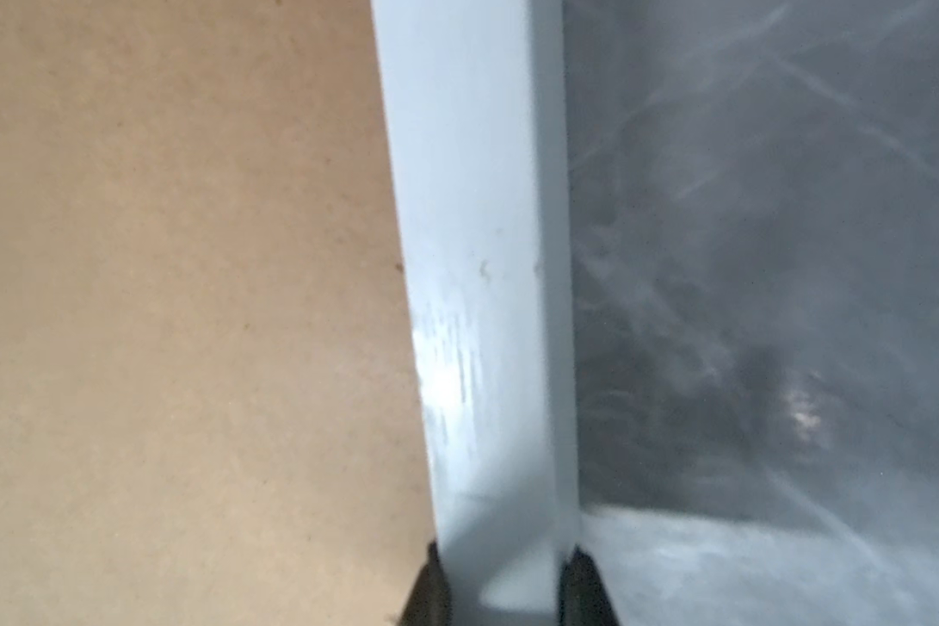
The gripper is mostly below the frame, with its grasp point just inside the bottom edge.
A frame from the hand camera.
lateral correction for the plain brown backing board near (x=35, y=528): left
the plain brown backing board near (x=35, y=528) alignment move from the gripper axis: 11 cm to the left; 3 cm down
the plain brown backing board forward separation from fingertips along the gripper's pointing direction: 4 cm
